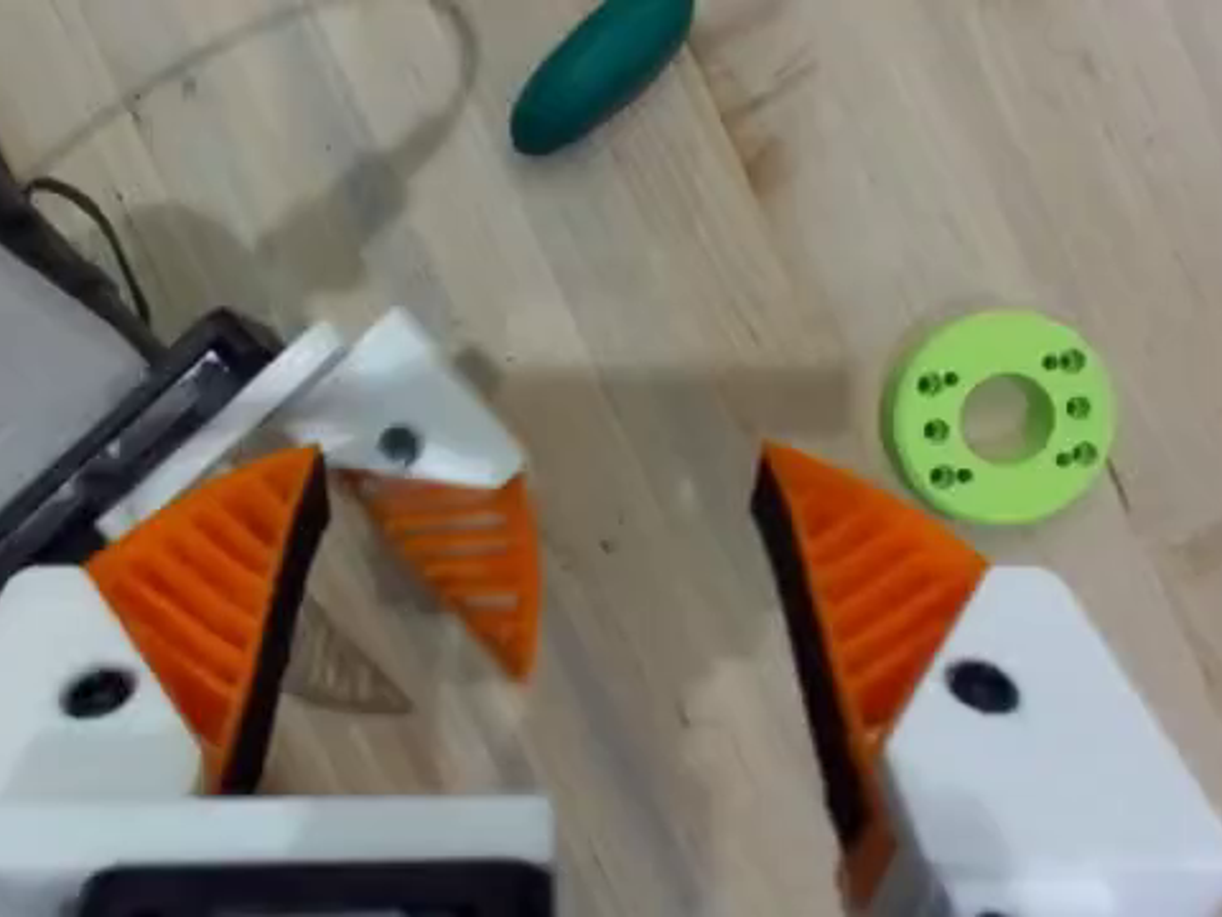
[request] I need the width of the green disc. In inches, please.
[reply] 3.6
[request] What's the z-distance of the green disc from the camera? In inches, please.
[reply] 15.2
